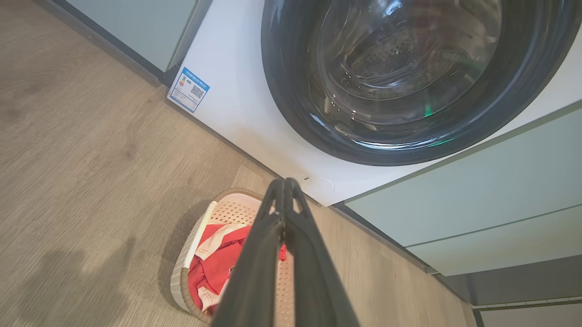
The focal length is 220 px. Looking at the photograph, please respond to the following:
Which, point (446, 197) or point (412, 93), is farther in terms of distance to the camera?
point (446, 197)

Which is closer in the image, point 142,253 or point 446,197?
point 142,253

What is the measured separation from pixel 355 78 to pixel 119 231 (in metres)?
0.541

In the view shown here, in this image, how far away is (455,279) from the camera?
1120 millimetres

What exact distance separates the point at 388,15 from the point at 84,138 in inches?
24.40

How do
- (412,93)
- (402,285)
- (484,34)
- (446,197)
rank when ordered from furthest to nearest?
(402,285), (446,197), (412,93), (484,34)

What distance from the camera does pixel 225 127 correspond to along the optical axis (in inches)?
23.69

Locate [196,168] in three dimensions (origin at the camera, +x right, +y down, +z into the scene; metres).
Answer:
(-0.239, 0.030, 0.566)

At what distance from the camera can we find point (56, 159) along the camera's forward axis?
1.283 ft

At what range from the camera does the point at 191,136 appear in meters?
0.599

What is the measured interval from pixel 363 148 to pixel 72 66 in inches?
26.94

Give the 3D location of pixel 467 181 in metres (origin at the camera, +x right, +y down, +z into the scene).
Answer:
(0.483, 0.068, 0.597)

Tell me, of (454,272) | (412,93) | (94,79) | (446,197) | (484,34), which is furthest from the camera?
(454,272)

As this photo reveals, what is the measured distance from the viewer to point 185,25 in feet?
1.406

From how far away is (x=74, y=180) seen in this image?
39.5 centimetres

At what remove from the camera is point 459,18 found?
1.109 feet

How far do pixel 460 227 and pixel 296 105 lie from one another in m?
0.761

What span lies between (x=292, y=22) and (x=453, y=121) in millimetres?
355

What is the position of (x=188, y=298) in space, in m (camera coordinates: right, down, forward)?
(-0.147, 0.204, 0.315)

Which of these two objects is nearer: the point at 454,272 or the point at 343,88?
the point at 343,88

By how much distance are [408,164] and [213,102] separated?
1.578 ft

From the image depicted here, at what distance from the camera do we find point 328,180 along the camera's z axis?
2.227 ft

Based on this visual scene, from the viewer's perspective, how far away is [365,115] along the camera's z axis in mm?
483
